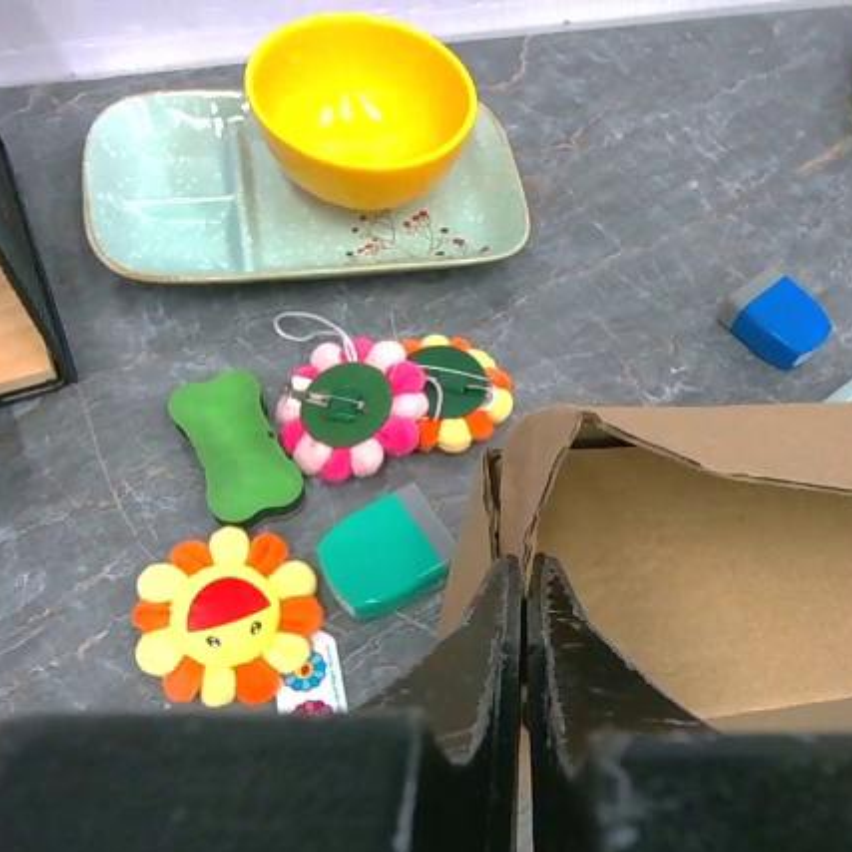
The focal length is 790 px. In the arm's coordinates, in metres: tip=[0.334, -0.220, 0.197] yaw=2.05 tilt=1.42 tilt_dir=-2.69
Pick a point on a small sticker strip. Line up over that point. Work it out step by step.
Small sticker strip: pixel (314, 687)
Going straight down, the gripper lands at: (527, 578)
Offset right in the picture ≈ -0.059 m
Offset up in the picture ≈ 0.028 m (measured parallel to the ground, though from here the point appears below the landing spot)
Picture right, in the arm's axes = (cos(yaw), sin(yaw)) = (cos(2.05), sin(2.05)) = (-0.461, 0.887)
Picture up, in the arm's axes = (-sin(yaw), cos(yaw)) = (-0.887, -0.461)
Move = offset right · picture right + offset up · picture up = -0.059 · (-0.461, 0.887) + 0.028 · (-0.887, -0.461) = (0.002, -0.065) m
Goal = tip + move = (0.334, -0.220) + (0.002, -0.065) = (0.336, -0.285) m
Distance to move = √(0.002² + (-0.065)²) = 0.065 m
Lined up before moving (within 0.02 m)? 0.065 ≥ 0.02, so no
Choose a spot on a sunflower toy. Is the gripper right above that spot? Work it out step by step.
Sunflower toy: pixel (226, 617)
Going straight down, the gripper lands at: (527, 578)
Offset right in the picture ≈ -0.092 m
Offset up in the picture ≈ 0.048 m (measured parallel to the ground, though from here the point appears below the landing spot)
Picture right, in the arm's axes = (cos(yaw), sin(yaw)) = (cos(2.05), sin(2.05)) = (-0.461, 0.887)
Picture up, in the arm's axes = (-sin(yaw), cos(yaw)) = (-0.887, -0.461)
Move = offset right · picture right + offset up · picture up = -0.092 · (-0.461, 0.887) + 0.048 · (-0.887, -0.461) = (0.000, -0.104) m
Goal = tip + move = (0.334, -0.220) + (0.000, -0.104) = (0.334, -0.324) m
Distance to move = √(0.000² + (-0.104)²) = 0.104 m
Lined up (within 0.02 m)? 0.104 ≥ 0.02, so no
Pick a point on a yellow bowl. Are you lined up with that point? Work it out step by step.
Yellow bowl: pixel (362, 104)
Going straight down, the gripper lands at: (527, 578)
Offset right in the picture ≈ -0.070 m
Offset up in the picture ≈ 0.325 m
Picture right, in the arm's axes = (cos(yaw), sin(yaw)) = (cos(2.05), sin(2.05)) = (-0.461, 0.887)
Picture up, in the arm's axes = (-sin(yaw), cos(yaw)) = (-0.887, -0.461)
Move = offset right · picture right + offset up · picture up = -0.070 · (-0.461, 0.887) + 0.325 · (-0.887, -0.461) = (-0.256, -0.212) m
Goal = tip + move = (0.334, -0.220) + (-0.256, -0.212) = (0.078, -0.432) m
Distance to move = √((-0.256)² + (-0.212)²) = 0.332 m
Lined up (within 0.02 m)? 0.332 ≥ 0.02, so no
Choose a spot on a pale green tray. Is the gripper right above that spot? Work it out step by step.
Pale green tray: pixel (190, 200)
Going straight down, the gripper lands at: (527, 578)
Offset right in the picture ≈ -0.152 m
Offset up in the picture ≈ 0.271 m
Picture right, in the arm's axes = (cos(yaw), sin(yaw)) = (cos(2.05), sin(2.05)) = (-0.461, 0.887)
Picture up, in the arm's axes = (-sin(yaw), cos(yaw)) = (-0.887, -0.461)
Move = offset right · picture right + offset up · picture up = -0.152 · (-0.461, 0.887) + 0.271 · (-0.887, -0.461) = (-0.170, -0.260) m
Goal = tip + move = (0.334, -0.220) + (-0.170, -0.260) = (0.164, -0.480) m
Distance to move = √((-0.170)² + (-0.260)²) = 0.311 m
Lined up (within 0.02 m)? 0.311 ≥ 0.02, so no
